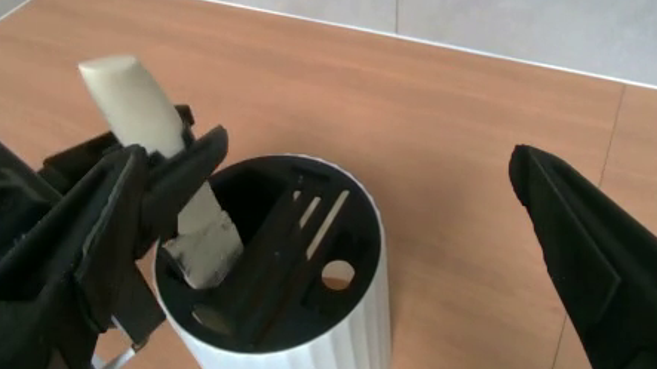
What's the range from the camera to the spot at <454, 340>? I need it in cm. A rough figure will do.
46 centimetres, roughly.
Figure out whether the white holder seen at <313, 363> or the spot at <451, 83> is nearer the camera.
The white holder seen at <313, 363> is closest.
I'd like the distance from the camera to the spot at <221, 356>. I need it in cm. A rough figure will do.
It's 28 centimetres away.
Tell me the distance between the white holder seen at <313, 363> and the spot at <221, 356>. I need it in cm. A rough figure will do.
Somewhere around 6 centimetres.
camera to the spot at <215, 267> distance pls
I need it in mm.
Roughly 306 millimetres from the viewpoint.
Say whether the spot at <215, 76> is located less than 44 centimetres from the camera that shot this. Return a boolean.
False
